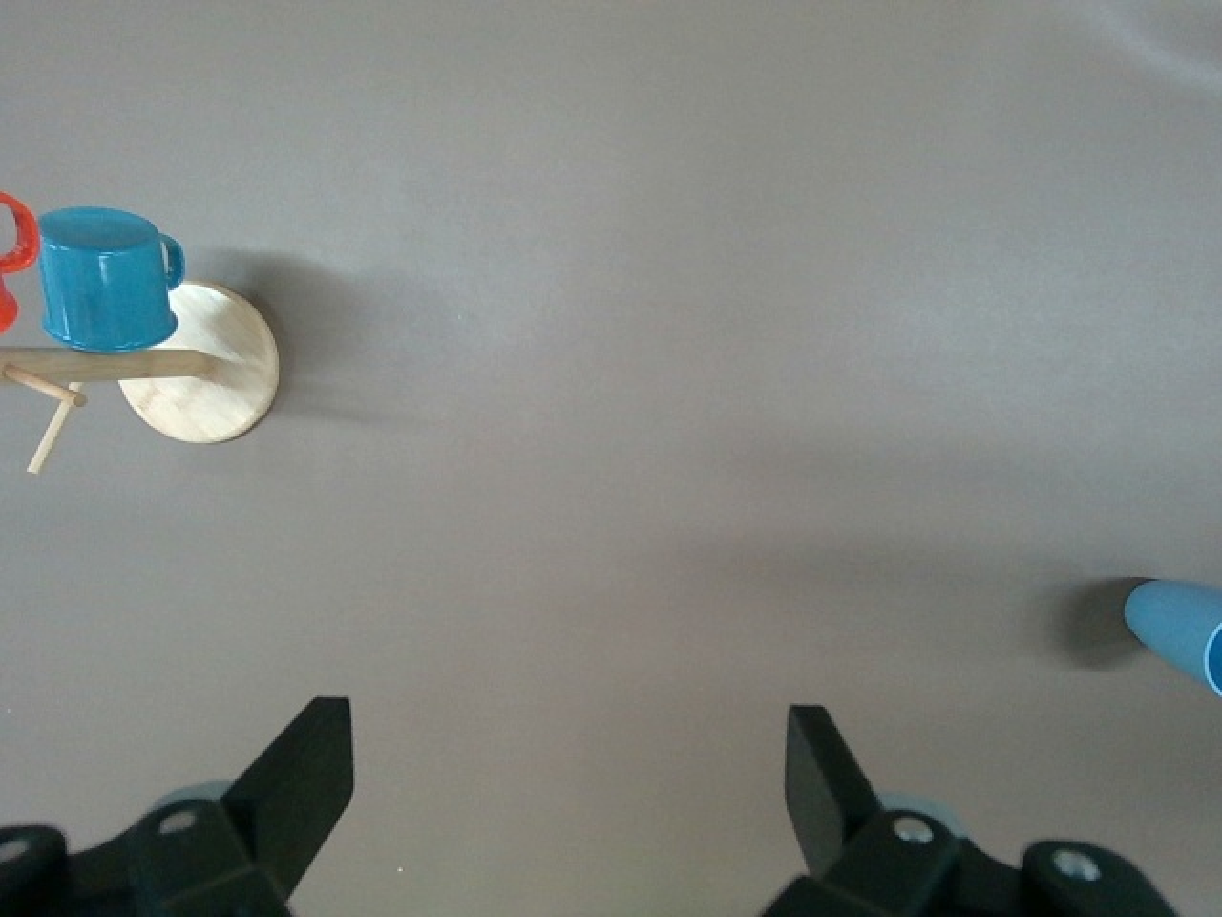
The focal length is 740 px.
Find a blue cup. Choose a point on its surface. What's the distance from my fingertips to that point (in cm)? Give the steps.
Where the fingertips would meet: pixel (570, 746), depth ≈ 16.4 cm
Blue cup: pixel (107, 266), depth ≈ 44.1 cm
Ahead = object depth - fingertip depth = 44.1 - 16.4 = 27.7 cm
Right of the fingertips ≈ -29.6 cm
Down from the fingertips ≈ -18.3 cm
Total distance = sqrt(ahead^2 + right^2 + down^2) = sqrt(27.7^2 + (-29.6)^2 + (-18.3)^2) = 44.5 cm
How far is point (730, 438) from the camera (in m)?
0.612
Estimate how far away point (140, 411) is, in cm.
59.4
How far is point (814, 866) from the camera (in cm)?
13.0
